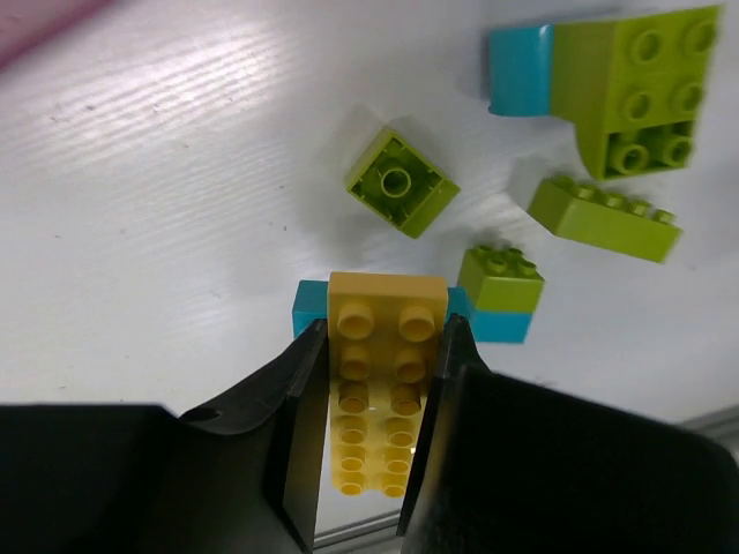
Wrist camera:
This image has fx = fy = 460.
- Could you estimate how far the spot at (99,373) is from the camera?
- I'd estimate 25.0 centimetres.
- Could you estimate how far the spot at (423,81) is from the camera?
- I'd estimate 19.9 centimetres.
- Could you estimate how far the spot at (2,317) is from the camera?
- I'd estimate 22.7 centimetres.
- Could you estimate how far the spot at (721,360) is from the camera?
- I'd estimate 30.5 centimetres.
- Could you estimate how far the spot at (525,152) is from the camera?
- I'd estimate 22.0 centimetres.
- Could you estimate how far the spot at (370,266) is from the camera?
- I'd estimate 23.9 centimetres.
